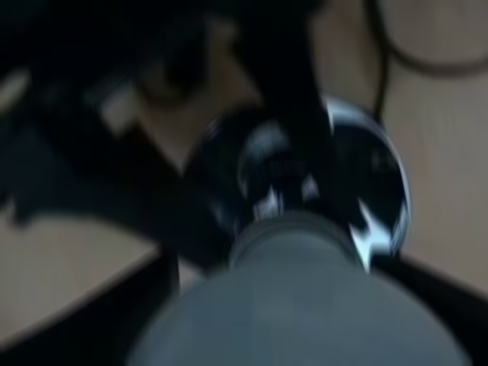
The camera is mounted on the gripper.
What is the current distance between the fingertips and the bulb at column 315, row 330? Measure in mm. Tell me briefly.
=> Right now, the bulb at column 315, row 330 is 56 millimeters from the gripper tips.
